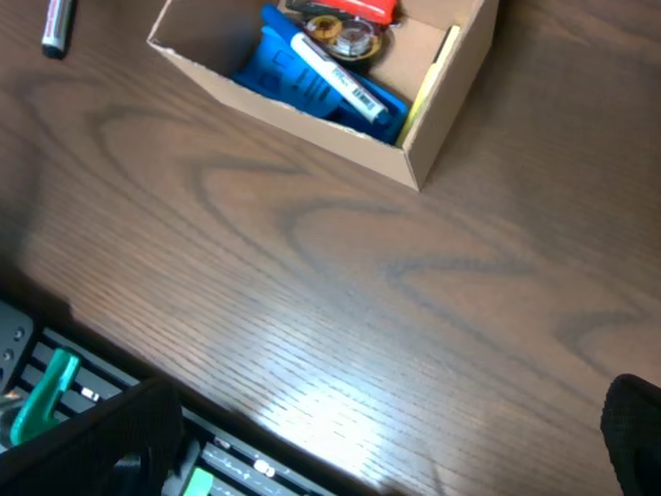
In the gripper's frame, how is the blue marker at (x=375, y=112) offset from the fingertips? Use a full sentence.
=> Using the gripper's own axes, the move from the fingertips to the blue marker at (x=375, y=112) is 11 mm left, 25 mm up and 263 mm forward.
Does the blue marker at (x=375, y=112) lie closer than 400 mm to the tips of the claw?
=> yes
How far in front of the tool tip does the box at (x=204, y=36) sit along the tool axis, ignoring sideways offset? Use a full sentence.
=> The box at (x=204, y=36) lies ahead of the gripper tips, along the gripper axis, by 295 mm.
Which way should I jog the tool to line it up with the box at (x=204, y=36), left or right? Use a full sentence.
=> Horizontally, the box at (x=204, y=36) is offset from the gripper to the left.
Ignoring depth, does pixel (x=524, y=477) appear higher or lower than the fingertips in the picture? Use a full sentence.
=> In the picture, pixel (x=524, y=477) appears lower than the fingertips.
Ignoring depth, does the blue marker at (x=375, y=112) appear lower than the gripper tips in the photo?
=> No.
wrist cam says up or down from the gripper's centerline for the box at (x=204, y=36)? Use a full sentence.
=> In image space, the end effector points at the box at (x=204, y=36) after moving up.
